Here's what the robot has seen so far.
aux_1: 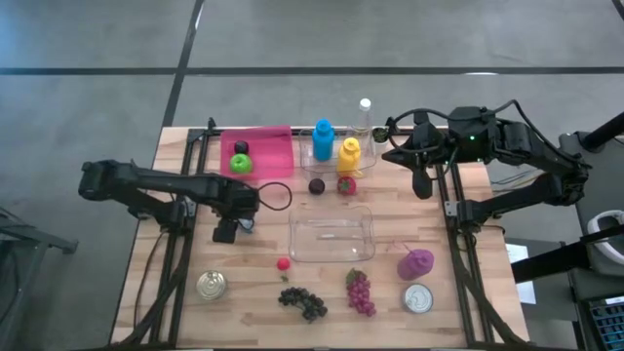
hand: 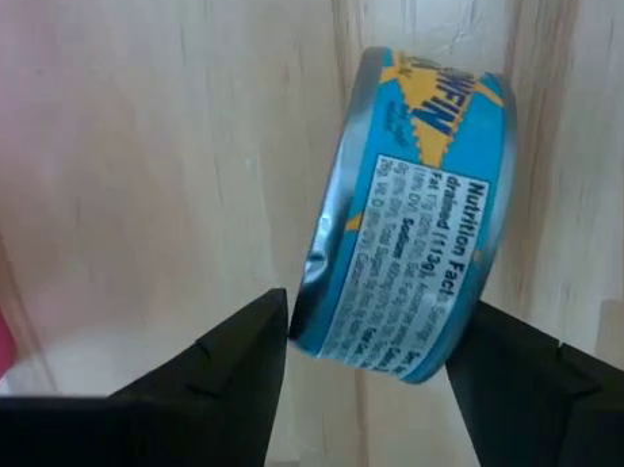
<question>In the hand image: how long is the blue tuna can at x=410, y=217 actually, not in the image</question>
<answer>6.5 centimetres</answer>
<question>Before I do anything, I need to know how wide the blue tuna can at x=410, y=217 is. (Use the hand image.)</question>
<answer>3.3 centimetres</answer>
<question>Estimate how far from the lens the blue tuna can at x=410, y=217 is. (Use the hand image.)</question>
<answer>8.0 centimetres</answer>
